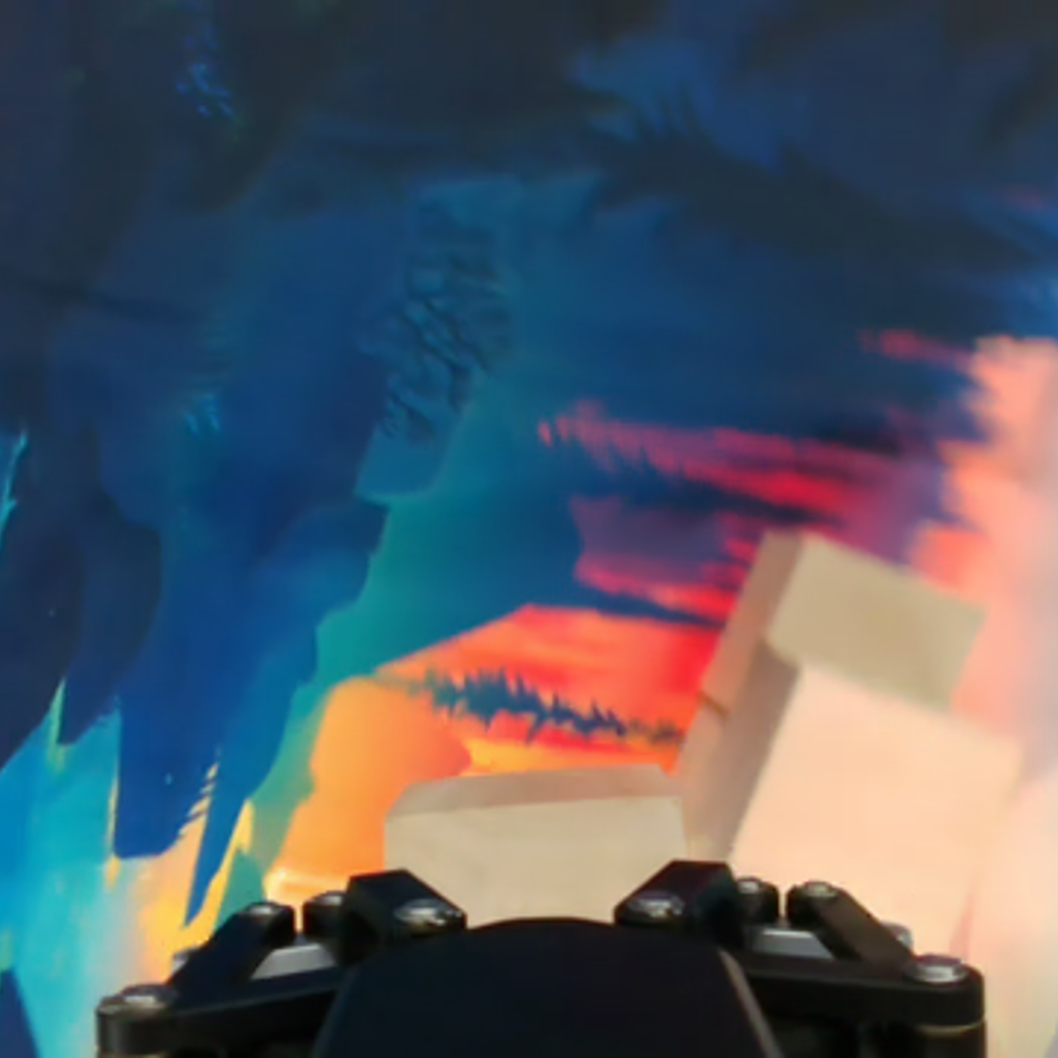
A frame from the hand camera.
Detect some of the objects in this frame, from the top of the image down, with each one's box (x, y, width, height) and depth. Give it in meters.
- white block: [702, 532, 280, 179]; 0.392 m
- white block: [685, 649, 335, 300]; 0.336 m

